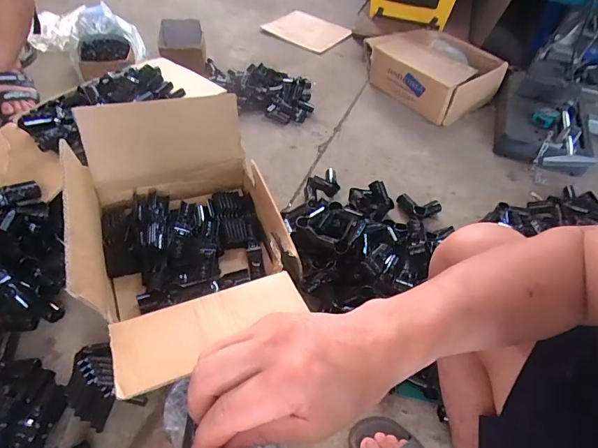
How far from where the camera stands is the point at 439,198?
3.367 feet

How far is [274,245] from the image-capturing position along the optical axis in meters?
0.77

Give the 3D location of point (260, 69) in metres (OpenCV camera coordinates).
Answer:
(-0.129, -0.523, 1.346)

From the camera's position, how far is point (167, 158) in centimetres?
84.3

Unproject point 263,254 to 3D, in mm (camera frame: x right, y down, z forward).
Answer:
(-75, 64, 842)

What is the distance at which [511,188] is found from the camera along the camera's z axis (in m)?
1.08

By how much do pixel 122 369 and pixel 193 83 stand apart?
866mm

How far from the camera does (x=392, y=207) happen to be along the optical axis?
3.178ft

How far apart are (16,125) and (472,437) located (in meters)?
1.15

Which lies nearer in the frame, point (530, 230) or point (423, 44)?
point (530, 230)

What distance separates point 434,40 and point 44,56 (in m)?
1.50

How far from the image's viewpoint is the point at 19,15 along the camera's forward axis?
3.887ft

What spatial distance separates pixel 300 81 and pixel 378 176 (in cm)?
49.4

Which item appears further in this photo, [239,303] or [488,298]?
[239,303]

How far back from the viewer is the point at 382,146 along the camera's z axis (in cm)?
118.1

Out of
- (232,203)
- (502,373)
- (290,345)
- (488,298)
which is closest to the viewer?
(290,345)

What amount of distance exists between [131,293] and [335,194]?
527 mm

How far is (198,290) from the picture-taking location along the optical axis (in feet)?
2.54

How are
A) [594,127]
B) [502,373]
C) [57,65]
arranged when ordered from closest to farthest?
[502,373]
[594,127]
[57,65]

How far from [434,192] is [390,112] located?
391 millimetres

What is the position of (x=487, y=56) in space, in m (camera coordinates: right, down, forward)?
(0.649, -0.577, 1.373)

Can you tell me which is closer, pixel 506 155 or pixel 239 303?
pixel 239 303

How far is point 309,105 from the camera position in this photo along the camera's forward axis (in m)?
1.28
